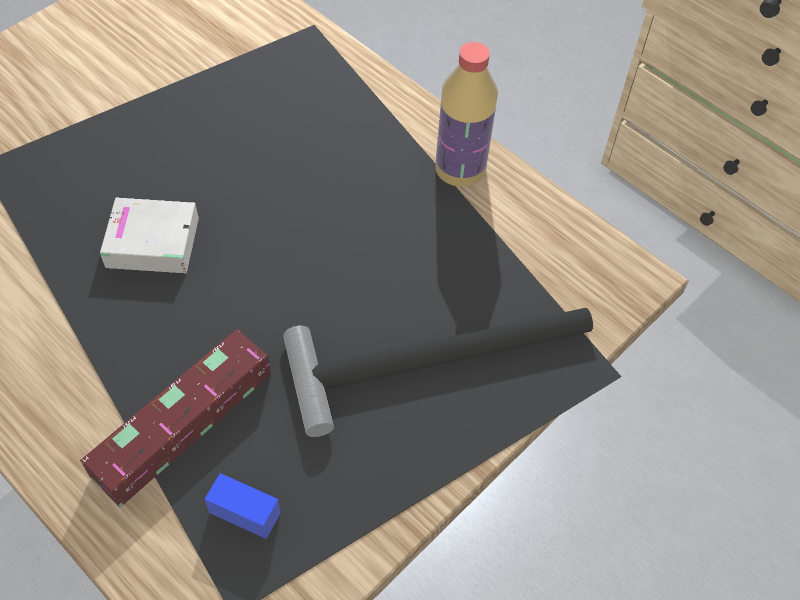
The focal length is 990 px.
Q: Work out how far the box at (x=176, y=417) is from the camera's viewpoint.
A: Roughly 90.7 cm from the viewpoint.
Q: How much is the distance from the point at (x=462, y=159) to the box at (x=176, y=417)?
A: Just about 41.5 cm.
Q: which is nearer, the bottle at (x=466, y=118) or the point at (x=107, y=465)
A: The point at (x=107, y=465) sits closer.
